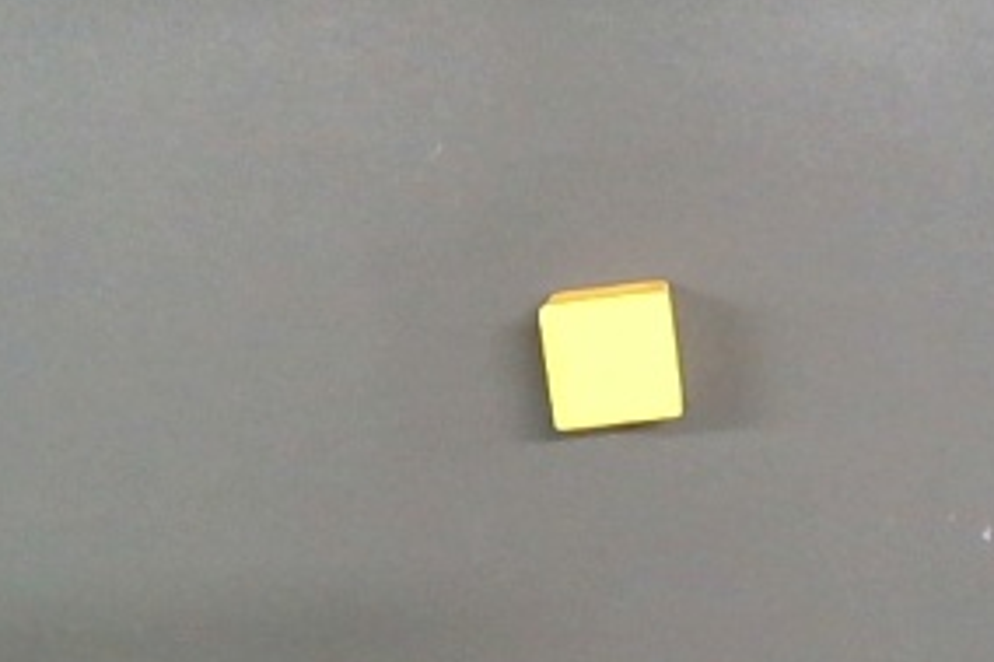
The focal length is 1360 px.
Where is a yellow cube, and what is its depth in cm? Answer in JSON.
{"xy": [607, 334], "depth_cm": 52.3}
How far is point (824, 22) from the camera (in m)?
0.55
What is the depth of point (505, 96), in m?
0.56
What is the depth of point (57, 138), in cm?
56.3
